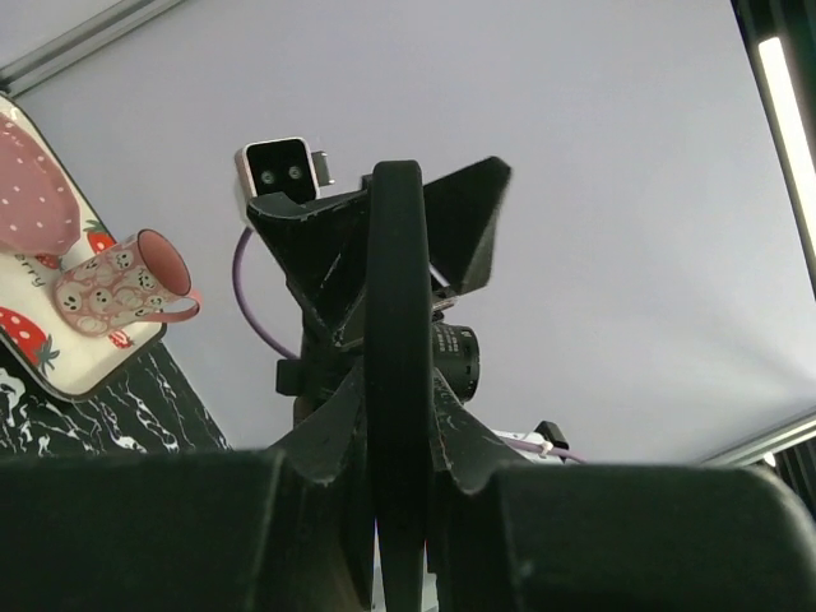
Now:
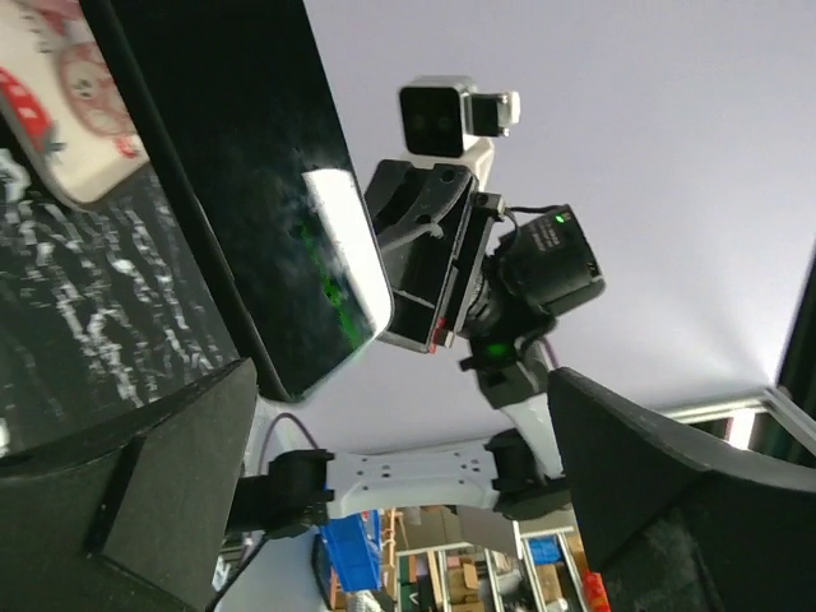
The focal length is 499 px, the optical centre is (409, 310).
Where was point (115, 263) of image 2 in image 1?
[118, 440]
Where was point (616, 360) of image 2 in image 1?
[651, 414]
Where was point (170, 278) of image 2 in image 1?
[176, 444]
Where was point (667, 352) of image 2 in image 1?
[702, 391]
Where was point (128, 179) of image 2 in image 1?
[122, 365]
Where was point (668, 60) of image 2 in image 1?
[576, 128]
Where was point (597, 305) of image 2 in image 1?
[606, 363]
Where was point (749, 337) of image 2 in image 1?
[785, 351]
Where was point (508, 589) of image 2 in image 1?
out of view
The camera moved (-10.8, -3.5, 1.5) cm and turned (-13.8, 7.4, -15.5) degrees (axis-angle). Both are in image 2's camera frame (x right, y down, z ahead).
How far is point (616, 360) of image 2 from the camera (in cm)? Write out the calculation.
Same point in image 1: (651, 414)
Lens distortion: small
Without the rotation = (651, 414) rotated by (13.8, -7.4, 15.5) degrees = (552, 339)
Parallax in x = 552 − 616 = -64 px
Pixels from centre = 552 − 409 = 143 px
Depth = (focal length × move right − pixels from centre × move ahead) ÷ parallax = (499 × (-10.8) − 143 × 1.5) ÷ (-64) = (-5389.2 − 214.5) ÷ (-64) = -5603.7 ÷ (-64) = 87.6 cm
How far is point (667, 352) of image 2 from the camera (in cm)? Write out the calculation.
Same point in image 1: (702, 391)
Lens distortion: small
Without the rotation = (702, 391) rotated by (13.8, -7.4, 15.5) degrees = (602, 331)
Parallax in x = 602 − 667 = -65 px
Pixels from centre = 602 − 409 = 193 px
Depth = (focal length × move right − pixels from centre × move ahead) ÷ parallax = (499 × (-10.8) − 193 × 1.5) ÷ (-65) = (-5389.2 − 289.5) ÷ (-65) = -5678.7 ÷ (-65) = 87.4 cm
